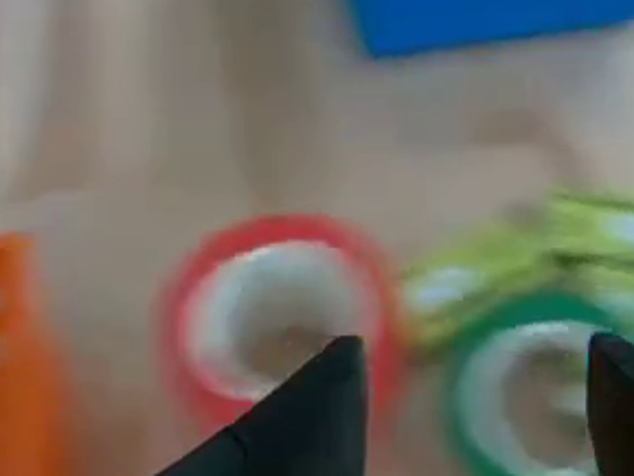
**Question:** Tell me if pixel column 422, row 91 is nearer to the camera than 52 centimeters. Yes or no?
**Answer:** Yes

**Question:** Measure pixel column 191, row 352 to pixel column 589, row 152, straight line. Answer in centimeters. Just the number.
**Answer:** 17.0

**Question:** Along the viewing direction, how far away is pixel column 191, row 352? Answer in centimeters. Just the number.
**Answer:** 18.7

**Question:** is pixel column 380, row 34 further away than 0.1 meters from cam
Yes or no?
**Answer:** Yes

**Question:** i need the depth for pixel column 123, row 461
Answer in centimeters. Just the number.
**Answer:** 22.2

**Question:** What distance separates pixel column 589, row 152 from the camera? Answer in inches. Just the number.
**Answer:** 10.5

